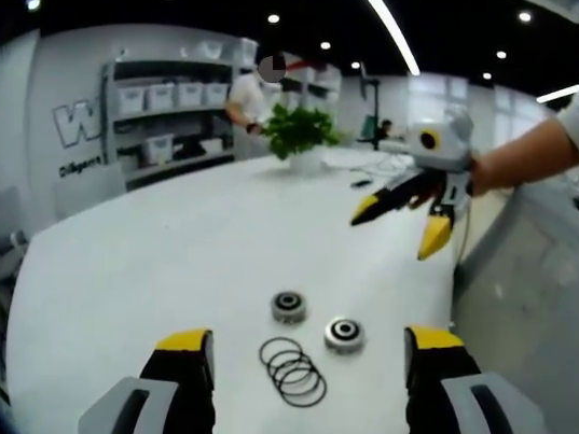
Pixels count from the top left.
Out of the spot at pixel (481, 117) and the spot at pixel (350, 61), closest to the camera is the spot at pixel (481, 117).
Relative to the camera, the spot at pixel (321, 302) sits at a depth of 27.5 centimetres.
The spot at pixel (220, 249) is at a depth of 40.6 centimetres.
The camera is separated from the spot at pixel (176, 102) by 191.1 centimetres.
